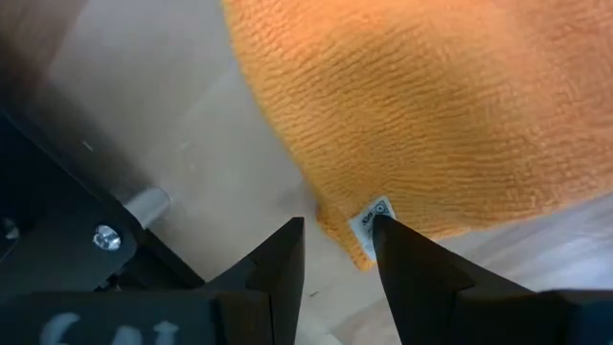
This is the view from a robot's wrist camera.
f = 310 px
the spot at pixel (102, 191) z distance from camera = 4.1 inches.
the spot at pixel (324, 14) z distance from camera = 3.3 inches.
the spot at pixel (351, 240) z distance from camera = 4.5 inches.
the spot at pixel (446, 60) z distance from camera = 3.2 inches.
